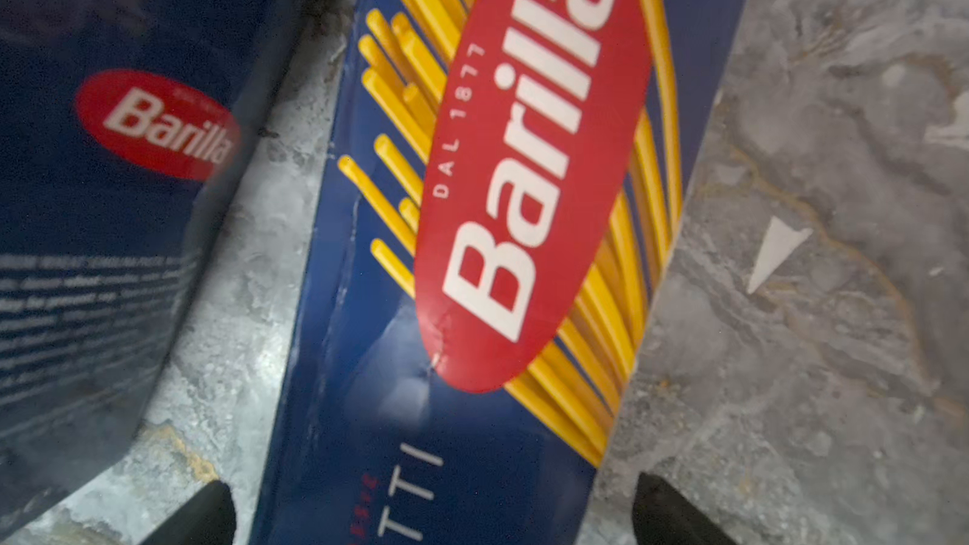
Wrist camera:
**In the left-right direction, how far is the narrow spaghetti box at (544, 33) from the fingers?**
Right by 20mm.

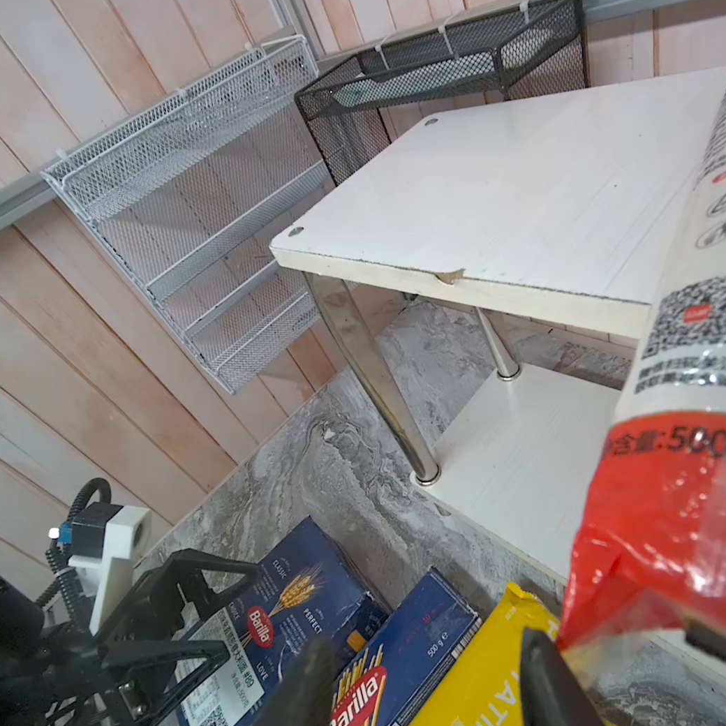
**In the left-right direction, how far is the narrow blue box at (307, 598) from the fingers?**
Left by 108mm.

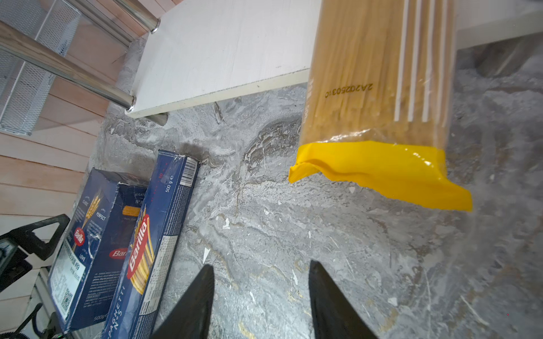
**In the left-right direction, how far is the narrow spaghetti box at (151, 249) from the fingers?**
Left by 143mm.

